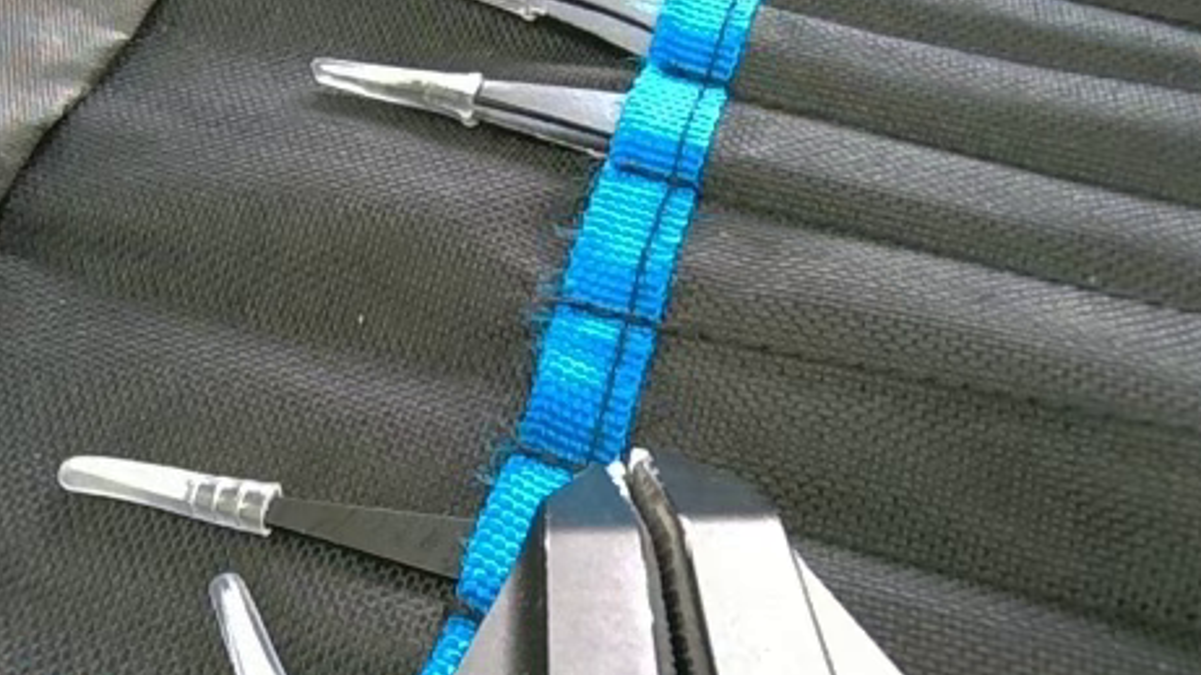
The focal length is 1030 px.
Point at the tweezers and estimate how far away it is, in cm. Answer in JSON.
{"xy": [545, 110], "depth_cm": 12.9}
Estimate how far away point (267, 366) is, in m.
0.112
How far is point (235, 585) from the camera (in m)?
0.099
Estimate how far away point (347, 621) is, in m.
0.098
